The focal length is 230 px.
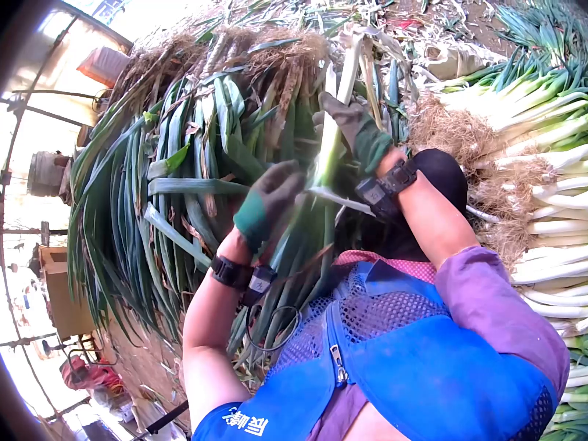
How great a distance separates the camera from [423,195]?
0.28 meters

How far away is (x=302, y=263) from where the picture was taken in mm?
386

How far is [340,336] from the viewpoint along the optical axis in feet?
0.71

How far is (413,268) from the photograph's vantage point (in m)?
0.40

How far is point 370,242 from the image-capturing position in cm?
82.2

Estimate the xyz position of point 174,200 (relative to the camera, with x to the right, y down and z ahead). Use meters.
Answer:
(-0.247, -0.041, 0.419)

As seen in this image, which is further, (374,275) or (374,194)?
(374,194)

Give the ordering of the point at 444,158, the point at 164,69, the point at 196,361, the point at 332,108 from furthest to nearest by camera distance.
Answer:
the point at 164,69 → the point at 444,158 → the point at 332,108 → the point at 196,361

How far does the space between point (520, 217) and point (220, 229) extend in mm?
637

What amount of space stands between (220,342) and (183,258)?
204 millimetres

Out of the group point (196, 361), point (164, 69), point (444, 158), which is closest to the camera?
point (196, 361)

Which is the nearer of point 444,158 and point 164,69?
point 444,158

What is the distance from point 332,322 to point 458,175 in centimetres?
36.0

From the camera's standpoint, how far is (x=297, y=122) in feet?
2.05

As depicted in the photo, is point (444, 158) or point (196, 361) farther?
point (444, 158)

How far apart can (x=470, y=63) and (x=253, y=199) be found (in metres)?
1.09

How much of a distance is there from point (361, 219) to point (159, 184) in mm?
633

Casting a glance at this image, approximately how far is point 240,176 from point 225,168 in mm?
38

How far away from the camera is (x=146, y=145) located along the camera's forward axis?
45.8 centimetres

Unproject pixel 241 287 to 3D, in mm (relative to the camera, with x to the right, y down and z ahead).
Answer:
(-80, 99, 324)

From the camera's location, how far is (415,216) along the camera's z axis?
0.31m

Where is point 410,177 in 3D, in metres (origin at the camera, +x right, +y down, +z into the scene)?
(0.166, -0.064, 0.292)

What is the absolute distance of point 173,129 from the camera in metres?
0.43
